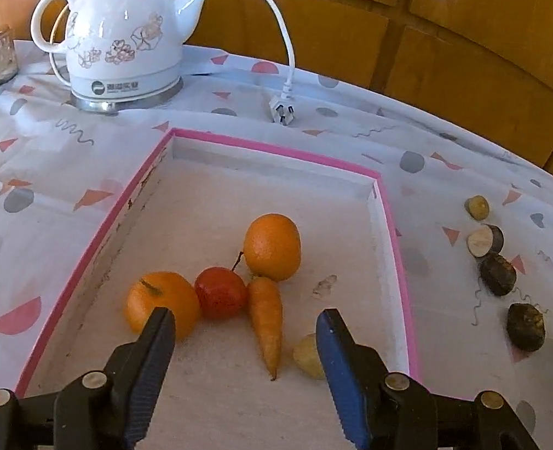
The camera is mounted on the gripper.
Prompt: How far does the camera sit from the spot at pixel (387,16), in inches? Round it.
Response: about 15 inches

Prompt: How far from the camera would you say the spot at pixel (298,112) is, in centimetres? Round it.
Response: about 41 centimetres

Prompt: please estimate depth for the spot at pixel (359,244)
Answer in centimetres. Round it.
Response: about 25 centimetres

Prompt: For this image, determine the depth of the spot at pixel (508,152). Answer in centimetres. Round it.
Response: about 47 centimetres

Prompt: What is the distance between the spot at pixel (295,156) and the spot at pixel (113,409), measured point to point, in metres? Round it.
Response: about 0.25 metres

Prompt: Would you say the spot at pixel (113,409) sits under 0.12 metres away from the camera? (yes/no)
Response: yes

